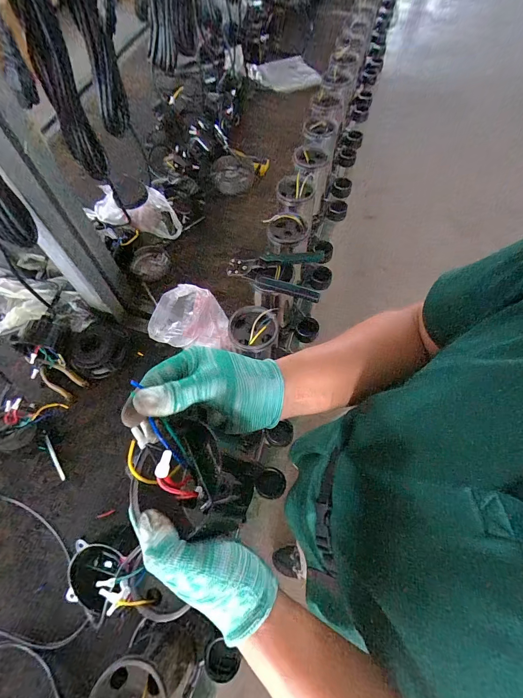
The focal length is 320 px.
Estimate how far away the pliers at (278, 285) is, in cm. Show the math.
Opposite edges: (227, 274), (324, 254)
Real size across the line of sight ≈ 18.5 cm
Size in the image = sqrt((324 - 227)^2 + (274 - 254)^2) = 99 px
Distance = focal length * real size / size in the image = 320 * 18.5 / 99 = 59.8 cm
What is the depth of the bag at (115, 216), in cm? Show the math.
Opposite edges: (84, 208), (182, 230)
Real size across the line of sight ≈ 25.7 cm
Size in the image = sqrt((182 - 84)^2 + (230 - 208)^2) = 100 px
Distance = focal length * real size / size in the image = 320 * 25.7 / 100 = 82.2 cm
